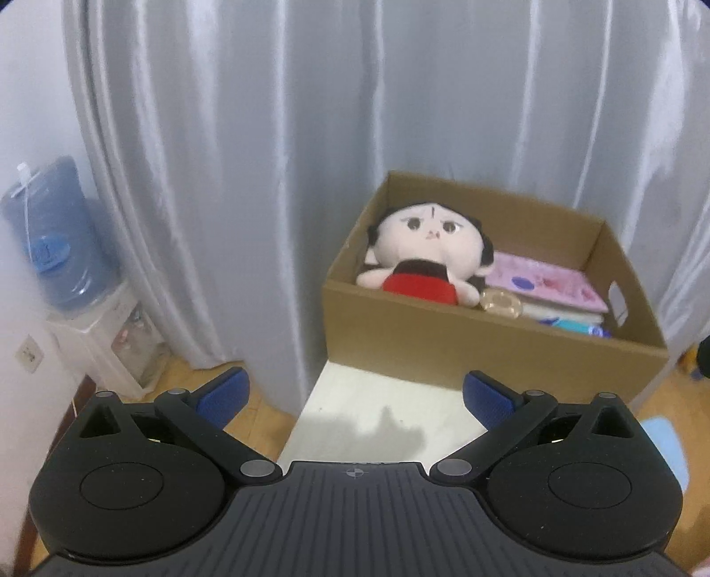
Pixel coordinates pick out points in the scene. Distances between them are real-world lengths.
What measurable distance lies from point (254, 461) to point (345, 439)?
0.24m

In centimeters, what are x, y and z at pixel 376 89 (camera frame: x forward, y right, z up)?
(40.4, 2.7, 29.1)

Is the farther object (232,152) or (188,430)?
(232,152)

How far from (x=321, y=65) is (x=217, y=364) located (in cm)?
75.9

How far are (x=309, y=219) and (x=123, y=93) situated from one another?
0.39m

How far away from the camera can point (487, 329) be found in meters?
0.24

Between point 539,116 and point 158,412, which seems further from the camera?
point 539,116

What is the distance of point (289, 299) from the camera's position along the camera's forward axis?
1.857ft

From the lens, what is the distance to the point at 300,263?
1.746ft

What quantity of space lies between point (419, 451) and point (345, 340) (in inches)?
4.82

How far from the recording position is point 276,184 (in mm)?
432

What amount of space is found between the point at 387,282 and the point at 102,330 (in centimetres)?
75.4

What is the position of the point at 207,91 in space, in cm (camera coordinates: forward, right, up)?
(34.9, -20.0, 27.2)

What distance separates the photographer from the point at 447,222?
364mm

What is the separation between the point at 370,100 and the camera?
414 millimetres

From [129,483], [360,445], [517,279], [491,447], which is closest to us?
[129,483]

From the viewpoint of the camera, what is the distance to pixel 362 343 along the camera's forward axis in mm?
298

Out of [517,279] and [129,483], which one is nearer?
[129,483]

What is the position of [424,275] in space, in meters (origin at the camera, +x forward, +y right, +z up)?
(0.339, 0.071, 0.020)

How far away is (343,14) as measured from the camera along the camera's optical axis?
1.076 feet

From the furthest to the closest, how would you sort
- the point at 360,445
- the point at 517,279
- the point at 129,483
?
the point at 517,279
the point at 360,445
the point at 129,483

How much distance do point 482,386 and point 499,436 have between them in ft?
0.14

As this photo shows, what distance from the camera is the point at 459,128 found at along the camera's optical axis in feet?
1.36
